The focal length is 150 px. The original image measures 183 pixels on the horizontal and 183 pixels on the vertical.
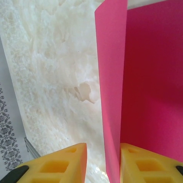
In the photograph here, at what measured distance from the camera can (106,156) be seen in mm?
185

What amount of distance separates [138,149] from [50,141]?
1.143ft

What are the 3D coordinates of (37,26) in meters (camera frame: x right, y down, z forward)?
(-0.093, -0.113, 0.269)

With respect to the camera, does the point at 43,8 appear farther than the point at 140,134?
Yes

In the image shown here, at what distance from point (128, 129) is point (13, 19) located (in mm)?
396

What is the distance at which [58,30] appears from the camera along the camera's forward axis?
0.22 metres

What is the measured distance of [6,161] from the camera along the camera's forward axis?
700 millimetres

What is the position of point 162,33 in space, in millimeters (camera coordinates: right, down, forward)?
(47, -39, 97)

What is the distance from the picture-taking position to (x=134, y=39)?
4.47 inches

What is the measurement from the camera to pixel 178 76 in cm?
9.5

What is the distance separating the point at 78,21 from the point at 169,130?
147 millimetres

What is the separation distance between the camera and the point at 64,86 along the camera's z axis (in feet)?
0.79

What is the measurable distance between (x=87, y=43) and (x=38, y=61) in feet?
0.57

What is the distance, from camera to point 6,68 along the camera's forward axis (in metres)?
0.64

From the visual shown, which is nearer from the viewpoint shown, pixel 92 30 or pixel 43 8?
pixel 92 30

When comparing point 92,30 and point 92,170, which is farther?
point 92,170

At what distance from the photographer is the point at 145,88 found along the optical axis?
0.383ft
